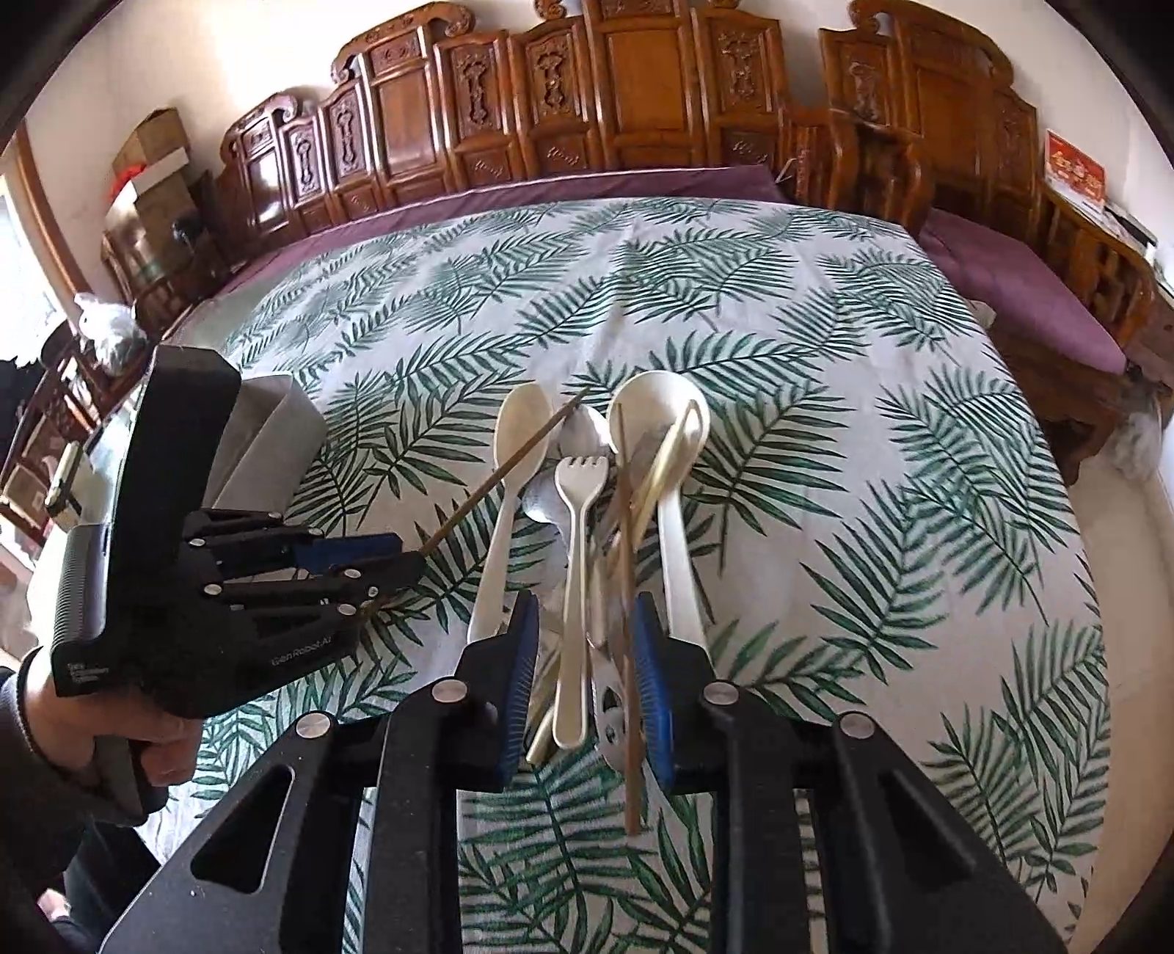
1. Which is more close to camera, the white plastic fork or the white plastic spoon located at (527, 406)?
the white plastic fork
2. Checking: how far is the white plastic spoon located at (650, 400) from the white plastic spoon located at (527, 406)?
70 mm
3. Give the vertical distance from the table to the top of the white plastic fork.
25 mm
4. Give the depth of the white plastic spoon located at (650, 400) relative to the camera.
243 mm
